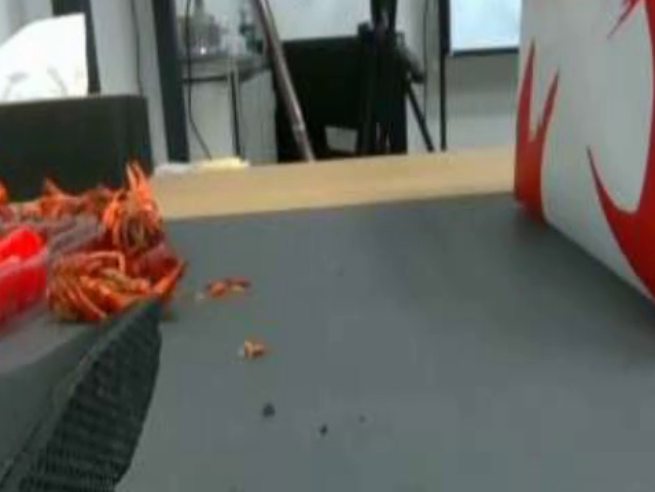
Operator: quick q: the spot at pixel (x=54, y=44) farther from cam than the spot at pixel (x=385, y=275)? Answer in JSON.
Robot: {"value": true}
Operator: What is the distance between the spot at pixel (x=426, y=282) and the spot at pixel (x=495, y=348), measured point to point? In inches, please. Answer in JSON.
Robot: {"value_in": 3.7}
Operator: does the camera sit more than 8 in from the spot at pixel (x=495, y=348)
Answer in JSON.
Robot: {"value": true}
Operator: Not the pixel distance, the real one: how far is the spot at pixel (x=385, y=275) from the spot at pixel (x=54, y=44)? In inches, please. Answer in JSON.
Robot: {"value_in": 20.7}
